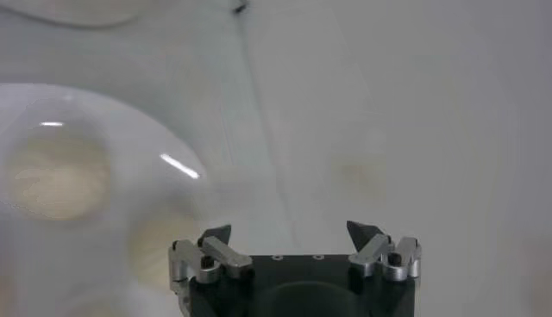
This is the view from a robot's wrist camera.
(1) What's the distance to the surface at (228, 171) from the camera position? Reply in plain English.
Solution: Close to 16.6 in.
(2) Report the depth value at the surface at (34, 28). Reply in plain English.
Solution: 11.5 in or so.
(3) please estimate depth for the surface at (95, 253)
Reply in plain English.
Solution: Looks like 10.7 in.
(4) I need to know: is the surface at (423, 157) nearer the camera than the surface at (118, 292) is? (yes/no)
Solution: no
(5) I need the actual distance from the surface at (118, 292) to the surface at (423, 157), not the on-screen one. Reply in plain English.
Solution: Straight line: 14.7 in.
